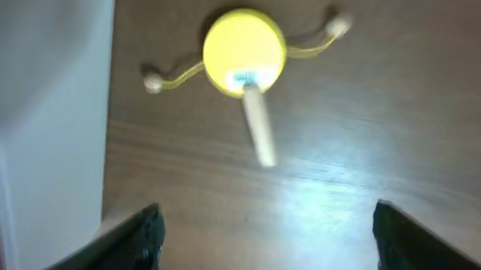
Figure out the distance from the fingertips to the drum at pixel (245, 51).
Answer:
10.0 cm
